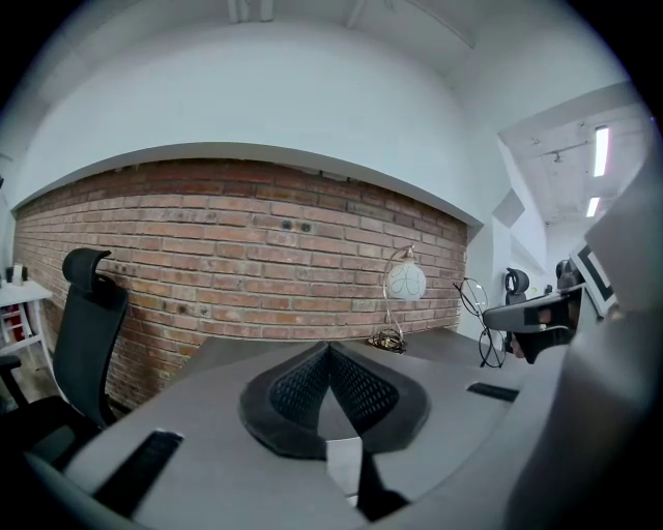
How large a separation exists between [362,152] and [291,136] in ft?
0.825

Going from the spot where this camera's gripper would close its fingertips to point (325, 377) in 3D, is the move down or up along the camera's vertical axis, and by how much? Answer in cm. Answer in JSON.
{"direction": "down", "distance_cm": 2.3}

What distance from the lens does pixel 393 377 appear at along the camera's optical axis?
62 mm

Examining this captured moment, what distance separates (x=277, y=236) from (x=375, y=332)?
0.598 meters

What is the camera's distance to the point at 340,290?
62.7 cm

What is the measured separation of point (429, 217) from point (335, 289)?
2.150ft

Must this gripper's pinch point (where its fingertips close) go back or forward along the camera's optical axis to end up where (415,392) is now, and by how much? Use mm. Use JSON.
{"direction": "back", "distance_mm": 60}

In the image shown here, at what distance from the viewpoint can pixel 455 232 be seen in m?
0.831

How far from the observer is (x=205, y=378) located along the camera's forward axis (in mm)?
282

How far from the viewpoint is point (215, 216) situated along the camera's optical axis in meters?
0.492

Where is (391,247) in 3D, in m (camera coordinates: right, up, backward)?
(0.286, 0.086, -0.688)

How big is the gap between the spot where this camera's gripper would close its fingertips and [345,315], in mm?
551

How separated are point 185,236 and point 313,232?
49.3 centimetres

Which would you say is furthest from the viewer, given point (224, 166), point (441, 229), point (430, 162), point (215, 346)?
point (441, 229)

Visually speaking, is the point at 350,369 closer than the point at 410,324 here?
Yes

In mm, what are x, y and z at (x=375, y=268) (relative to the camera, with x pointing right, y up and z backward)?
(204, -9, -668)

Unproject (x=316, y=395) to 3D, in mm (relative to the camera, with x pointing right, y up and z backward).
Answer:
(-8, -83, -83)

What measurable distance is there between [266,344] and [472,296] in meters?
1.211

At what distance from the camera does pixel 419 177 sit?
0.563 m

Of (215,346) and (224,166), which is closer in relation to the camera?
(215,346)

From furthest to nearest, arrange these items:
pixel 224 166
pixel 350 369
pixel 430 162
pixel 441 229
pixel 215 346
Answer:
pixel 441 229 → pixel 430 162 → pixel 224 166 → pixel 215 346 → pixel 350 369

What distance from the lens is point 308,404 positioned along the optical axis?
0.075 meters

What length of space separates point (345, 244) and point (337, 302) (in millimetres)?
238

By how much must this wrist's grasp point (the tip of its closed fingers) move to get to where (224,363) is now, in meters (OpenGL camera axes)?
(-0.309, -0.228, -0.251)

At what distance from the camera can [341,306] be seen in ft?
2.068

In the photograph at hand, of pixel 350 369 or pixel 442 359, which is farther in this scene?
pixel 442 359

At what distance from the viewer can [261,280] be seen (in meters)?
0.545
